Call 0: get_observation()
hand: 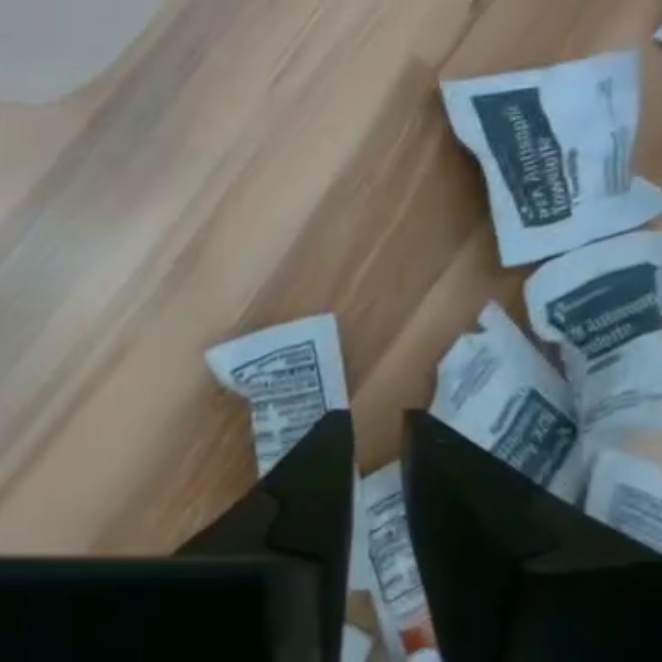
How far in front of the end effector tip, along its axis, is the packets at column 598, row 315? 0.048 m.
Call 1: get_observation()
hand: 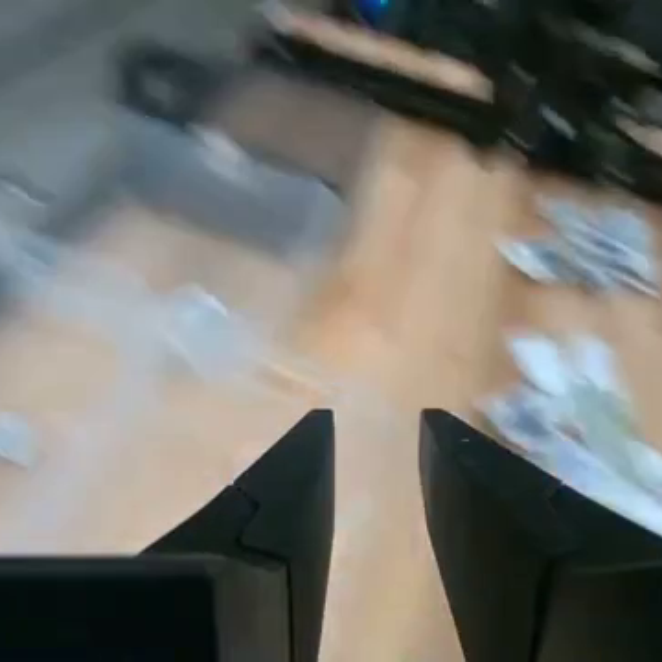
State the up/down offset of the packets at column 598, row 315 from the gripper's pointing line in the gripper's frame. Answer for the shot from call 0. 0.009 m up.
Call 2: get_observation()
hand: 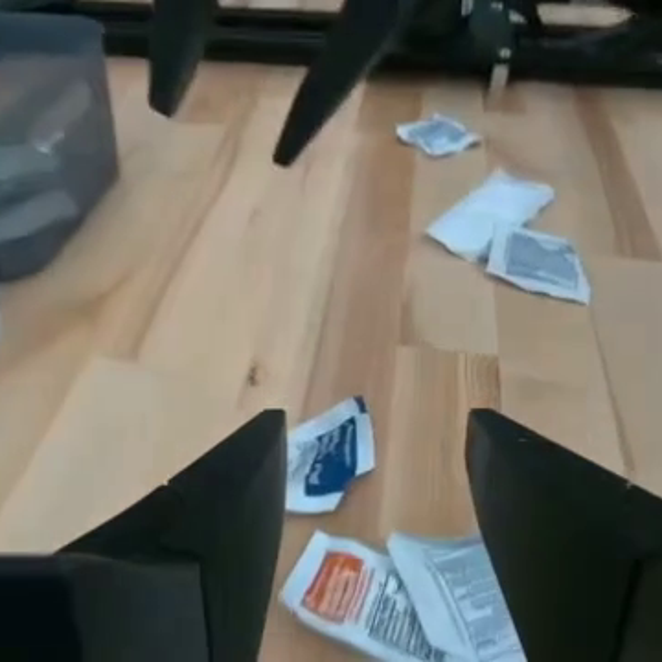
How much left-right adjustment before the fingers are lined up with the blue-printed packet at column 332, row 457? 0.008 m left.
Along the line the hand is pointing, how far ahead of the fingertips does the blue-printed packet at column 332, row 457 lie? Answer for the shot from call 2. 0.090 m.
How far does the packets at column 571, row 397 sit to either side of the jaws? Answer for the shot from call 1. 0.160 m right.
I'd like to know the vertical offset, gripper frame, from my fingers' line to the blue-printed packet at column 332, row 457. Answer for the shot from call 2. 0.058 m down.
